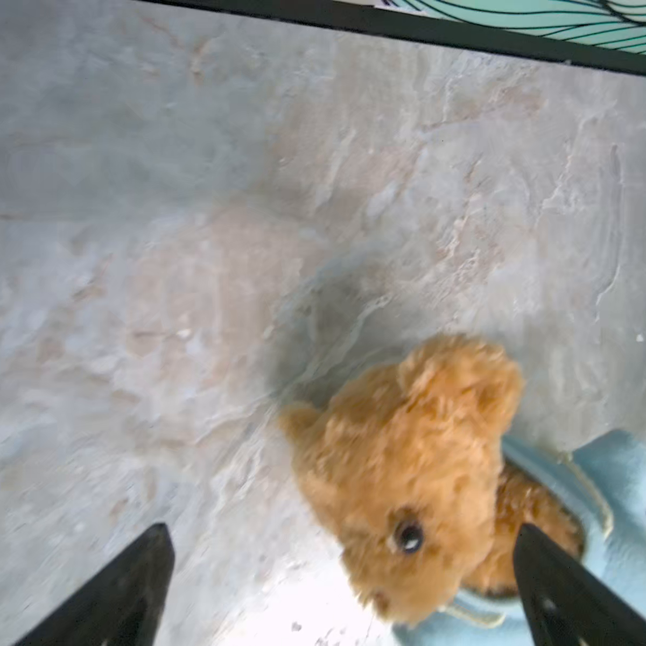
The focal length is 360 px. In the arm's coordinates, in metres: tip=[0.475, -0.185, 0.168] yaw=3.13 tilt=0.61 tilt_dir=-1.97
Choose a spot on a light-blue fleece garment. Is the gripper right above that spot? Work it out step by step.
Light-blue fleece garment: at (603, 481)
Spot straight below the gripper: (278, 433)
Error right in the image ~ 0.176 m
Error up in the image ~ -0.018 m
Image right, in the arm's axes = (cos(yaw), sin(yaw)) = (cos(3.13), sin(3.13)) = (-1.000, 0.012)
Image up, in the arm's axes = (-sin(yaw), cos(yaw)) = (-0.012, -1.000)
Move = error right * image right + error up * image up = 0.176 * (-1.000, 0.012) + (-0.018) * (-0.012, -1.000) = (-0.176, 0.020) m
Target = tip + move = (0.475, -0.185) + (-0.176, 0.020) = (0.299, -0.165) m
Length of the move = sqrt((-0.176)**2 + 0.020**2) = 0.177 m
Lined up (within 0.02 m)? 0.177 >= 0.02, so no
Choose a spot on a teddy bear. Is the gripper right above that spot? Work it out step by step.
Teddy bear: at (420, 485)
Spot straight below the gripper: (278, 433)
Error right in the image ~ 0.055 m
Error up in the image ~ -0.008 m
Image right, in the arm's axes = (cos(yaw), sin(yaw)) = (cos(3.13), sin(3.13)) = (-1.000, 0.012)
Image up, in the arm's axes = (-sin(yaw), cos(yaw)) = (-0.012, -1.000)
Move = error right * image right + error up * image up = 0.055 * (-1.000, 0.012) + (-0.008) * (-0.012, -1.000) = (-0.055, 0.009) m
Target = tip + move = (0.475, -0.185) + (-0.055, 0.009) = (0.420, -0.176) m
Length of the move = sqrt((-0.055)**2 + 0.009**2) = 0.056 m
Lined up (within 0.02 m)? 0.056 >= 0.02, so no
